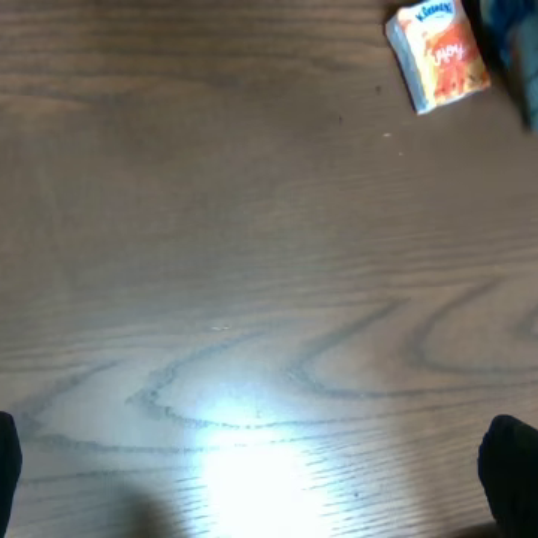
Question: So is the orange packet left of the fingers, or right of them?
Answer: right

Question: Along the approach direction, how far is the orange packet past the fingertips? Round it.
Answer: about 31 centimetres

